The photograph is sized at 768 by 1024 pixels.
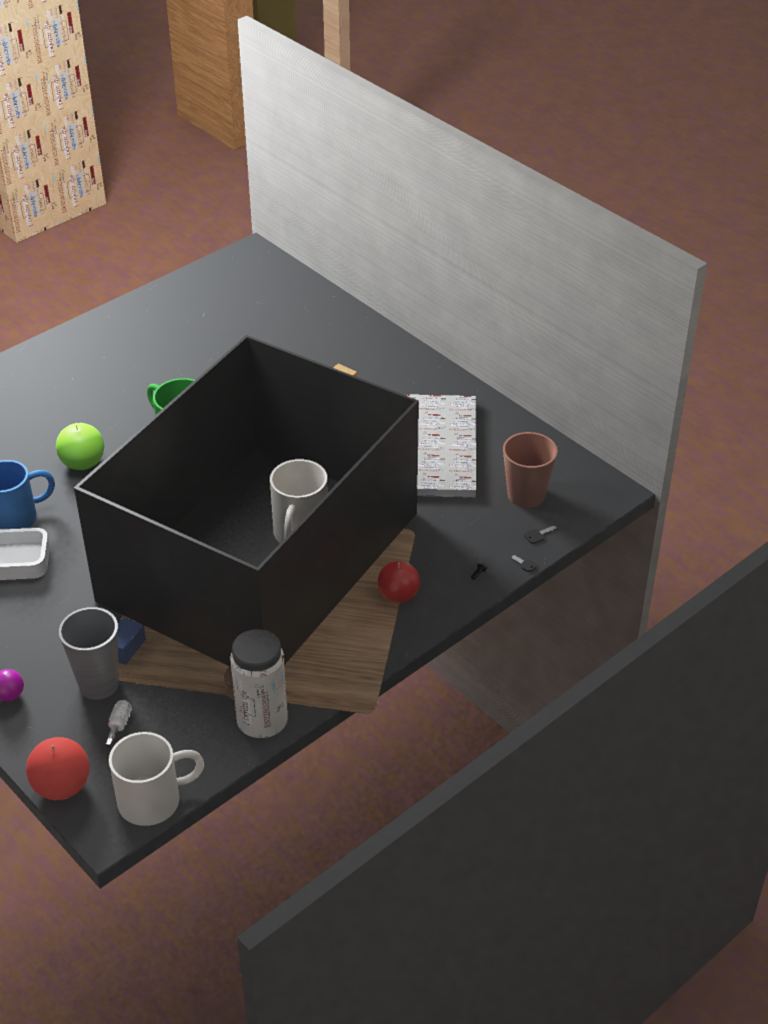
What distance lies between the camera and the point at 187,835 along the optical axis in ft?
9.580

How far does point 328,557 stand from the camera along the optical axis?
2146mm

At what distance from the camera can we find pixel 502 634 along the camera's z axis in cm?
294.3

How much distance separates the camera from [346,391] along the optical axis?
7.503 ft

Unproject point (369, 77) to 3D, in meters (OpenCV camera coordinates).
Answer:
(-0.047, -1.416, 5.088)

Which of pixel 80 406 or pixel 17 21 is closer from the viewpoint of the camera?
pixel 80 406

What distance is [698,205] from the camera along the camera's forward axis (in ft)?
14.825

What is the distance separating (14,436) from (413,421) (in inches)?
27.26

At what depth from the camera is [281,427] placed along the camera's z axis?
7.928 ft

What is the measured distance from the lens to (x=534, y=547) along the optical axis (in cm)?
231.9

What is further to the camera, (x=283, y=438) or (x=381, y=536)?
(x=283, y=438)

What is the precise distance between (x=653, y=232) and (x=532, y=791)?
113.79 inches

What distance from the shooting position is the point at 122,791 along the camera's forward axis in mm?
1918

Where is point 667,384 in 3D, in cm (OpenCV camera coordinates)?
(41.2, -18.5, 226.7)

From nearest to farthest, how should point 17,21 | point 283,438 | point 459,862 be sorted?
point 459,862
point 283,438
point 17,21

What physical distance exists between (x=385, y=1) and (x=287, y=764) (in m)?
3.363

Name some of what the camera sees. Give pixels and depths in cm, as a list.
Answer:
- cup [92,650]: 202.2 cm
- ball [10,685]: 207.6 cm

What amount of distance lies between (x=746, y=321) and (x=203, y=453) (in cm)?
218.2
